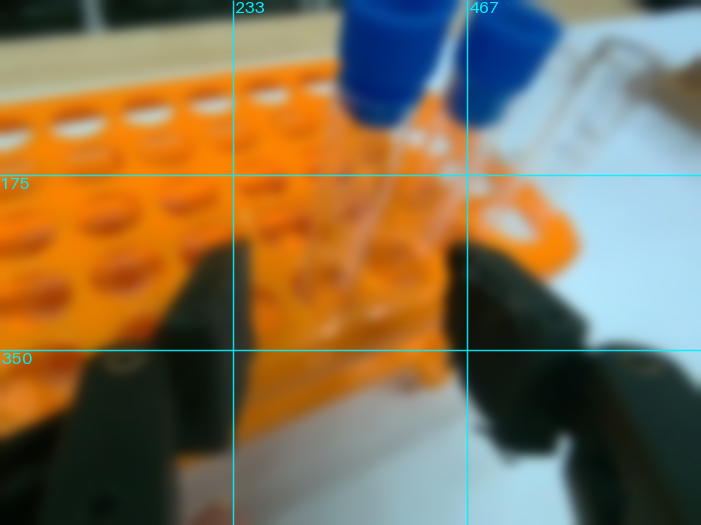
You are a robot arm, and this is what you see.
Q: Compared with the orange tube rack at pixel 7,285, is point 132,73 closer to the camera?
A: Nope
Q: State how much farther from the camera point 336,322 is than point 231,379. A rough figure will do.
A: Point 336,322 sits 40 millimeters further back.
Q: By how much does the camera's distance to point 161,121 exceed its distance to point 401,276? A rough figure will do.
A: About 26 millimeters further away.
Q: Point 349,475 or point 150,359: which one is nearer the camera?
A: Point 150,359 is nearer the lens.
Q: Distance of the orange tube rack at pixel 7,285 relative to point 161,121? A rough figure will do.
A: 74 millimeters or so.
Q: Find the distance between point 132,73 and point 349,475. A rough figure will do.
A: Just about 269 millimeters.
